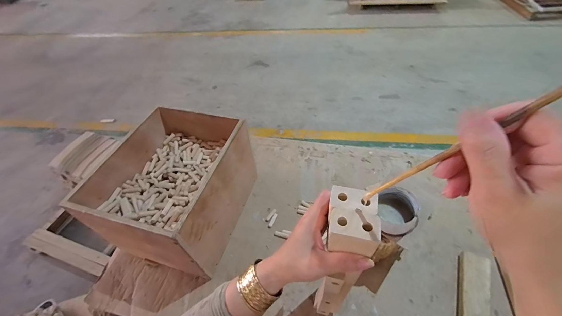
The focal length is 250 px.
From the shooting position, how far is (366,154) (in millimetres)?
837

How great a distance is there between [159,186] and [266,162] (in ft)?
1.09

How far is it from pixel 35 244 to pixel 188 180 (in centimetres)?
179.6

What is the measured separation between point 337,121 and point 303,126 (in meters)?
0.31

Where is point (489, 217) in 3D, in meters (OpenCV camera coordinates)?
(0.127, 0.036, 0.155)

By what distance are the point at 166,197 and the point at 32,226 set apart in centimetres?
191.7

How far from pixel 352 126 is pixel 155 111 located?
1.80 metres

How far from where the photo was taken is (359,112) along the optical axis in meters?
2.30

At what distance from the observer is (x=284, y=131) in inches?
85.70

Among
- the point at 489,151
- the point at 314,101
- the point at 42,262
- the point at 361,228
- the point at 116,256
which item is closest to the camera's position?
the point at 489,151

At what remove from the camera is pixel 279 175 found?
801 millimetres

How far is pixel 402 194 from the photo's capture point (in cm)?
50.5

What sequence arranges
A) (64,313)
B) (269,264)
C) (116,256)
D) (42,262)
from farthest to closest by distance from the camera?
1. (42,262)
2. (64,313)
3. (116,256)
4. (269,264)

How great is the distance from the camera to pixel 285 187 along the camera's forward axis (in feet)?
2.52

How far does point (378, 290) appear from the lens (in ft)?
1.87

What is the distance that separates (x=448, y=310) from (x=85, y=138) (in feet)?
6.61

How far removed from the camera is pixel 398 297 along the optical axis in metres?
0.56

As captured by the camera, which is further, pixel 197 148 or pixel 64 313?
pixel 64 313

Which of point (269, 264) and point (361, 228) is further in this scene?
point (269, 264)

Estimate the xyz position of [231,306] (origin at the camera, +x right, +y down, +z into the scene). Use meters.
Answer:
(-0.061, 0.185, 0.313)

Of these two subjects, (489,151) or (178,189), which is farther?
(178,189)

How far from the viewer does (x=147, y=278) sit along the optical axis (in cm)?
63.0

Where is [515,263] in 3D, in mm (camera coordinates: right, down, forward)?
(143, 64, 154)
